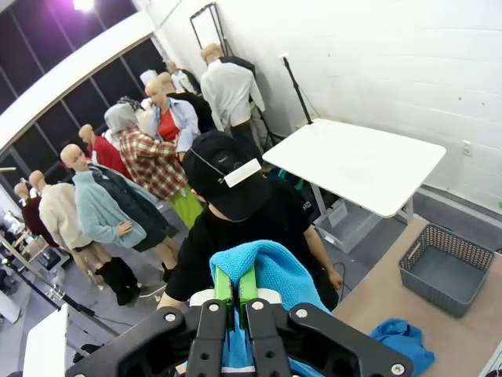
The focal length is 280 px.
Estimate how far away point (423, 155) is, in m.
1.327
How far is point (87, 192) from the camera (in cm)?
169.9
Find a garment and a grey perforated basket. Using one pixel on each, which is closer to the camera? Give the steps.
Garment: at (227, 84), depth ≈ 295.9 cm
Grey perforated basket: at (443, 267), depth ≈ 84.6 cm
Compare the depths: 84.6 < 295.9
Closer to the camera: grey perforated basket
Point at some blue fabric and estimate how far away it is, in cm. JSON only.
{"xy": [394, 333], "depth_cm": 70.7}
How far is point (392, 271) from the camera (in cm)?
95.4
